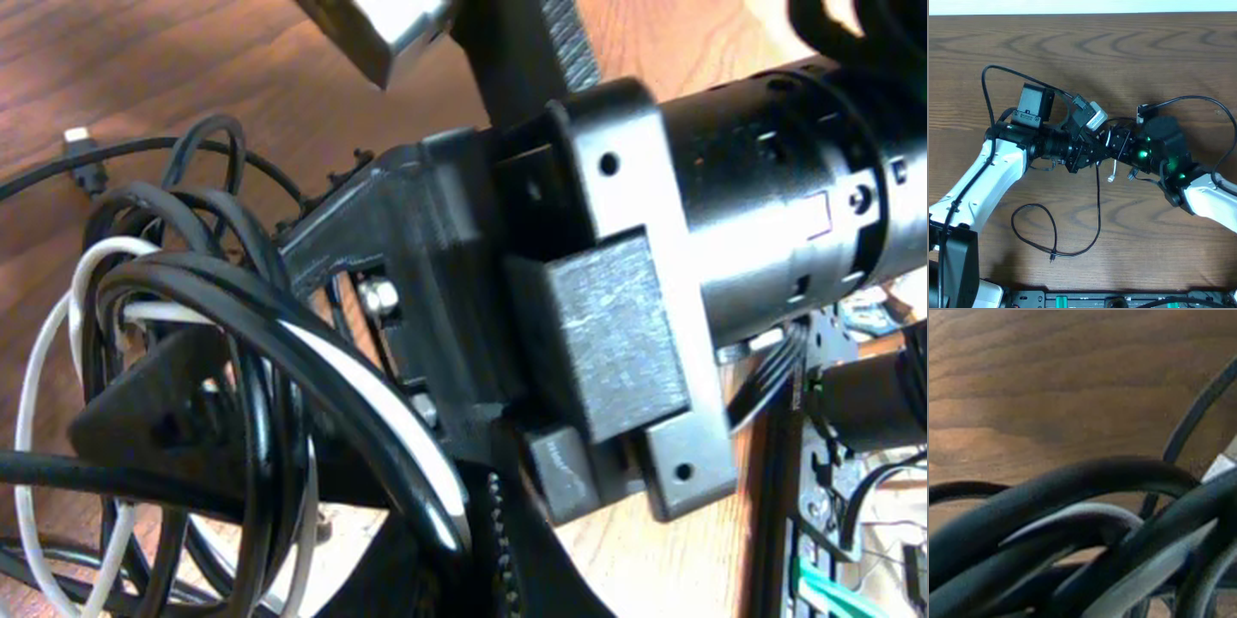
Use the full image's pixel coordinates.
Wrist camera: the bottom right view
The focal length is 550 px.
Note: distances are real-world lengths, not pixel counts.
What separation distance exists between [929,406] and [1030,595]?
0.237m

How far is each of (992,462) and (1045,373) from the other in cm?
5.2

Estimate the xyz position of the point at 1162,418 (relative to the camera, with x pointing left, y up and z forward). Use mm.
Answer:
(-25, 15, 190)

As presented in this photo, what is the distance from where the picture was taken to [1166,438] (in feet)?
0.615

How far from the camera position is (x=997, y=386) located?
25.9 cm

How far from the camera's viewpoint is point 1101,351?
21.3 centimetres

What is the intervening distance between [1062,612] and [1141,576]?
14 millimetres

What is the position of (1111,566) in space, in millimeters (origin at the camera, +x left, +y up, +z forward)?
(-4, -17, 90)

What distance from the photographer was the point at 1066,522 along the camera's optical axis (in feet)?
0.298

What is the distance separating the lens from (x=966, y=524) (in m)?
0.084

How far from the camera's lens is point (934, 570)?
78 mm

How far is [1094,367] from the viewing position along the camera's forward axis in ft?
0.703

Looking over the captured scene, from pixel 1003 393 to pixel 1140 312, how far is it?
0.081m

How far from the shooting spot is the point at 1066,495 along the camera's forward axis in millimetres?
92

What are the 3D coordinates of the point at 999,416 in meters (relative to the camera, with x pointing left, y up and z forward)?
(0.040, 0.022, 0.256)

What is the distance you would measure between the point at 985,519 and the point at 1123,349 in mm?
133

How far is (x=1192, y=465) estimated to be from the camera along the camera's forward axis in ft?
0.590
